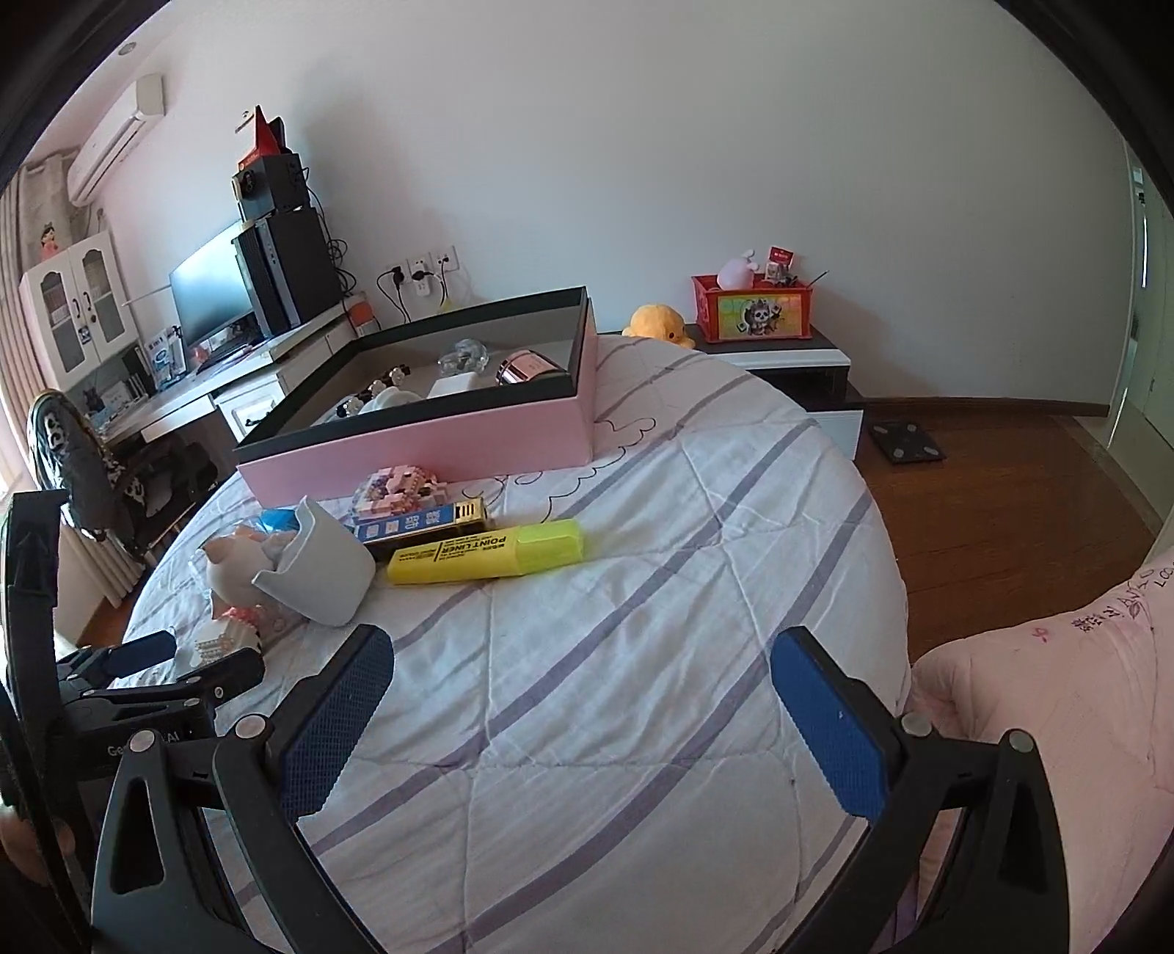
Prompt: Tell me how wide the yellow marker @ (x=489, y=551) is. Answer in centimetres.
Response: 2.4 cm

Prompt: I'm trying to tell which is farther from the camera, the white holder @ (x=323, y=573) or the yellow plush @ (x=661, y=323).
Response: the yellow plush

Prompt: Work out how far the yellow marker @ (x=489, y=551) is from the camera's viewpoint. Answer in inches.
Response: 8.3 in

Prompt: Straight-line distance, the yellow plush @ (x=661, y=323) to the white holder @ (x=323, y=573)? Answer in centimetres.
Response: 110.5 cm

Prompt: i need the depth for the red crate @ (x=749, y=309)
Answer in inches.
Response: 44.5 in

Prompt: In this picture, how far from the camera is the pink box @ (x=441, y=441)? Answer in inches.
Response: 10.6 in

